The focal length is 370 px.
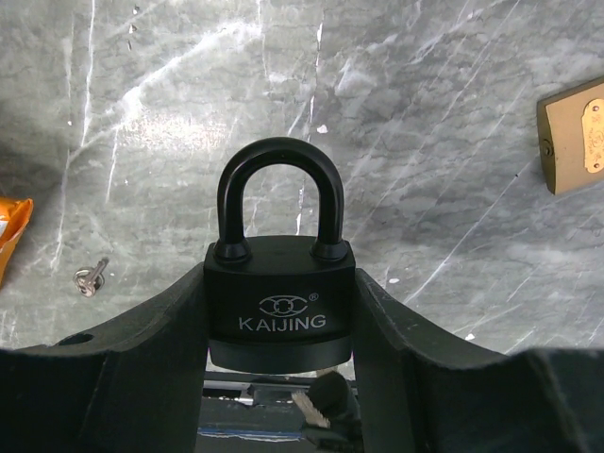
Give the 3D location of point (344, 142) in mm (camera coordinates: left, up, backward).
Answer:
(-30, 57, -247)

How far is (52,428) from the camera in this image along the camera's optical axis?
0.053m

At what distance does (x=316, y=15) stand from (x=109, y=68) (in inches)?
5.03

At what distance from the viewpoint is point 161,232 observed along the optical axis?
0.933ft

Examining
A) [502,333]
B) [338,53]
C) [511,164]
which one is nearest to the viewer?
[338,53]

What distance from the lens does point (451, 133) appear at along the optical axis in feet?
0.801

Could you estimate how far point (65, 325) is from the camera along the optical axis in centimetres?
33.8

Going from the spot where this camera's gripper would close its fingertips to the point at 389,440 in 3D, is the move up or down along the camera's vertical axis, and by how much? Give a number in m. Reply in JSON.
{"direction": "down", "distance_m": 0.029}

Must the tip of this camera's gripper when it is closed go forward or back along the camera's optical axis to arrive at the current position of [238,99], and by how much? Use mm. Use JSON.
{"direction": "forward", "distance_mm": 83}

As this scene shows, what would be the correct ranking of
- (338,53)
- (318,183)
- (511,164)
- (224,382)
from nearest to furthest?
(318,183), (338,53), (511,164), (224,382)

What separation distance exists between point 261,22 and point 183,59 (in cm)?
5.2

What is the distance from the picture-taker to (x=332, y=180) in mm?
125

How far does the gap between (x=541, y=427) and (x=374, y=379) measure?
0.064 metres

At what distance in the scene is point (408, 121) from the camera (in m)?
0.240

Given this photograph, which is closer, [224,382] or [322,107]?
[322,107]

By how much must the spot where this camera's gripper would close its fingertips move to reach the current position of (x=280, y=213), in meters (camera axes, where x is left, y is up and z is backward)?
(0.009, 0.029, -0.127)

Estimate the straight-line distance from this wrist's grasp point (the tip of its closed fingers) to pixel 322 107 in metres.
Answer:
0.129

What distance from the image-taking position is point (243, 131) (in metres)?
0.243

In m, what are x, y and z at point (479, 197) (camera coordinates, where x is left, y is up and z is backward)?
(-0.131, 0.023, -0.269)

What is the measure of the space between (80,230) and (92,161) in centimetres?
6.2

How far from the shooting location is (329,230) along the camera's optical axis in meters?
0.132

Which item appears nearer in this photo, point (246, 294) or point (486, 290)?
point (246, 294)

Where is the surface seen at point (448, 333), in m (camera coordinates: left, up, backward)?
(-0.032, -0.023, -0.080)

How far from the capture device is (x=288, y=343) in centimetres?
13.3

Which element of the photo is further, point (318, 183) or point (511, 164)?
point (511, 164)

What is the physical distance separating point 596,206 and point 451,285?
0.121 metres

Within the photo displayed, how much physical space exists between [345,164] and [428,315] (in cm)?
16.7
